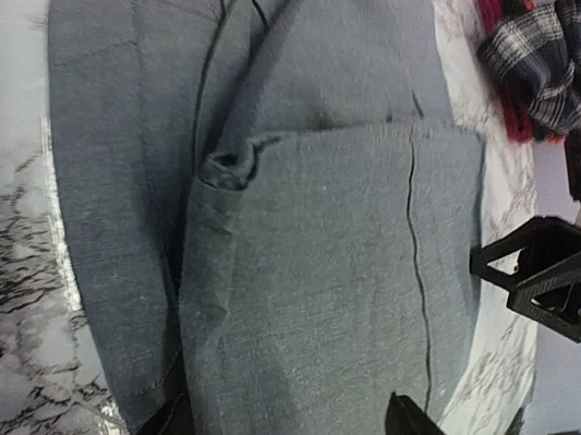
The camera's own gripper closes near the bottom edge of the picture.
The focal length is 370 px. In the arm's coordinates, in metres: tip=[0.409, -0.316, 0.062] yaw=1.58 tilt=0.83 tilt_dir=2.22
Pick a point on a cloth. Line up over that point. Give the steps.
Cloth: at (543, 52)
Where the gripper would land: (227, 385)
Offset right in the image ≈ 0.349 m
Offset up in the image ≈ 0.242 m
Image right, in the arm's axes = (cos(yaw), sin(yaw)) = (cos(1.58), sin(1.58)) = (-0.009, 1.000)
Image up, in the arm's axes = (-sin(yaw), cos(yaw)) = (-1.000, -0.009)
Move = offset right * image right + offset up * image up = 0.349 * (-0.009, 1.000) + 0.242 * (-1.000, -0.009) = (-0.245, 0.347) m
Target = tip + move = (0.409, -0.316) + (-0.245, 0.347) = (0.164, 0.031) m
Distance to move = sqrt((-0.245)^2 + 0.347^2) = 0.425 m
Lined up before moving (within 0.02 m)? 0.425 >= 0.02, so no
